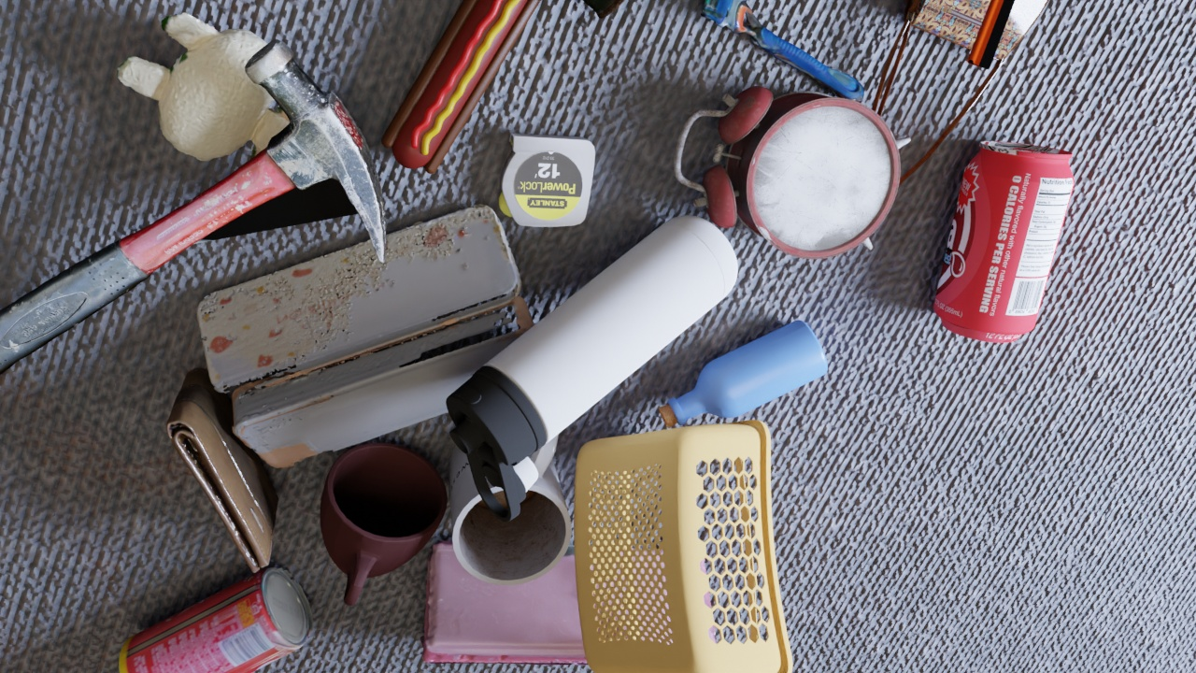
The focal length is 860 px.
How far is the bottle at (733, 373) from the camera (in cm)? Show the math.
Edge pixels: (662, 419), (820, 342)
Physical size parallel to the image plane ≈ 13.6 cm
Size in pixels = √((820 − 662)² + (419 − 342)²) = 176 px
Depth = focal length × physical size ÷ size in pixels = 860 × 13.6 ÷ 176 = 66.5 cm
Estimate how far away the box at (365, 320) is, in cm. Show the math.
Edge pixels: (210, 383), (520, 279)
Physical size parallel to the image plane ≈ 23.1 cm
Size in pixels = √((520 − 210)² + (383 − 279)²) = 327 px
Depth = focal length × physical size ÷ size in pixels = 860 × 23.1 ÷ 327 = 60.8 cm
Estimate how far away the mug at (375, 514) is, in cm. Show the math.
Edge pixels: (355, 445), (354, 604)
Physical size parallel to the image plane ≈ 11.6 cm
Size in pixels = √((355 − 354)² + (604 − 445)²) = 159 px
Depth = focal length × physical size ÷ size in pixels = 860 × 11.6 ÷ 159 = 62.7 cm
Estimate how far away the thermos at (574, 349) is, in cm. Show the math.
Edge pixels: (720, 230), (476, 490)
Physical size parallel to the image plane ≈ 24.2 cm
Size in pixels = √((720 − 476)² + (490 − 230)²) = 357 px
Depth = focal length × physical size ÷ size in pixels = 860 × 24.2 ÷ 357 = 58.3 cm
